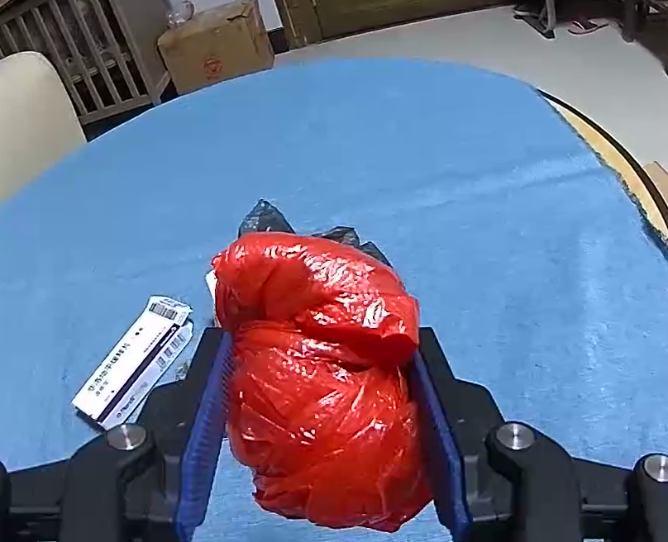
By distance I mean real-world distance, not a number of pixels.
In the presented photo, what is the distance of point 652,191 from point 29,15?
2376 millimetres

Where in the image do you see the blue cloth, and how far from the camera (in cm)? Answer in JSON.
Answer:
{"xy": [480, 207], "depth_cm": 43.3}

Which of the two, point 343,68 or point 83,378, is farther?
point 343,68

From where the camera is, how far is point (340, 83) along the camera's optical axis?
0.69 metres

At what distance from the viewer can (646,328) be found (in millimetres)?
304

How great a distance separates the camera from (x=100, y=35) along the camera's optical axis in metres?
1.89

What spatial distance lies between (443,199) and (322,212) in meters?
0.12

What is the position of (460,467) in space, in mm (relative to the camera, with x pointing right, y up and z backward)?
(22, -34, -81)

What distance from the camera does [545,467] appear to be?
76 millimetres

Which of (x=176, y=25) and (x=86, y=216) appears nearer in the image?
(x=86, y=216)

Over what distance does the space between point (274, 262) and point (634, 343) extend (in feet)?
0.95

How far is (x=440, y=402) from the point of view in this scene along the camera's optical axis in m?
0.10

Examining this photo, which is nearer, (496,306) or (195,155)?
(496,306)

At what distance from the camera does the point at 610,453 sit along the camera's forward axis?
255 millimetres

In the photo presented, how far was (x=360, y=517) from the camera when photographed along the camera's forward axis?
0.354 feet

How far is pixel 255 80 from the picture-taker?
783 mm

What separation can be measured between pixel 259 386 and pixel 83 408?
1.032ft

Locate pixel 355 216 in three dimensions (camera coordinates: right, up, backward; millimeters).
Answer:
(20, 50, -469)
